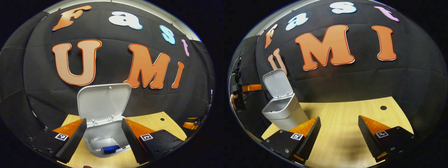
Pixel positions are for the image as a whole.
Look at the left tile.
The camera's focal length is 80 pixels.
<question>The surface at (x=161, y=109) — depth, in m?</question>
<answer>The camera is 0.708m from the surface at (x=161, y=109).</answer>
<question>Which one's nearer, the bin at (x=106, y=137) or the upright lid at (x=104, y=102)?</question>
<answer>The upright lid is nearer the lens.</answer>
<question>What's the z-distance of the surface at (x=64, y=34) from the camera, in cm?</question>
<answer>Maybe 29.6cm.</answer>
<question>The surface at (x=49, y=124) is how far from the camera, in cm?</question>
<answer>I'd estimate 48.3cm.</answer>
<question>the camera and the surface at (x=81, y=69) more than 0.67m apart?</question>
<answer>nope</answer>
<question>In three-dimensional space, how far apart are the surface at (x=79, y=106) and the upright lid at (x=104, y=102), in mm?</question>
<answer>I get 89mm.</answer>
